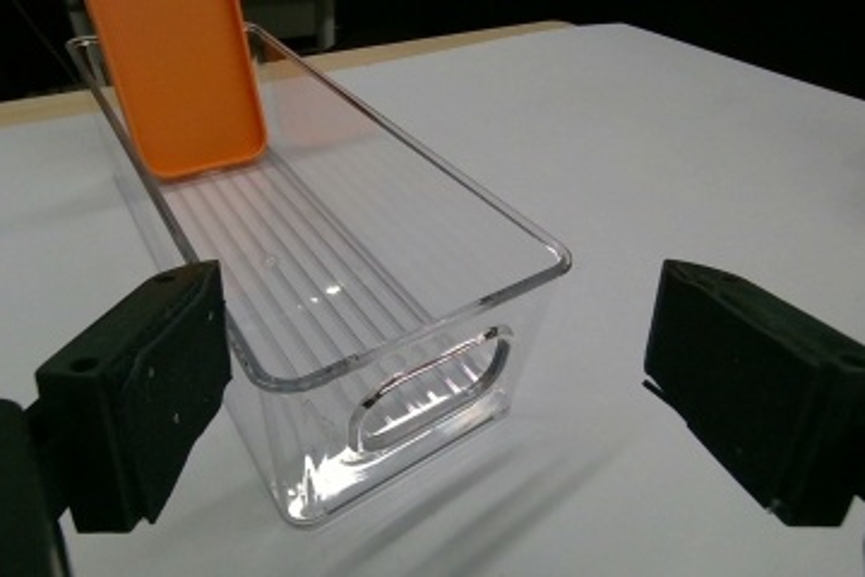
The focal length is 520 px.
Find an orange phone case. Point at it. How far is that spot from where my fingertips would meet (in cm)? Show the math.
Where the fingertips would meet: at (451, 298), depth ≈ 11.2 cm
Orange phone case: at (174, 42), depth ≈ 28.1 cm
Ahead = object depth − fingertip depth = 28.1 − 11.2 = 16.9 cm
Right of the fingertips ≈ -13.5 cm
Down from the fingertips ≈ -13.6 cm
Straight-line distance = √(ahead² + right² + down²) = √(16.9² + (-13.5)² + (-13.6)²) = 25.6 cm
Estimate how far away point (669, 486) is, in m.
0.183
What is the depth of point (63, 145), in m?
0.328
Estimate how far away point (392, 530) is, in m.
0.164
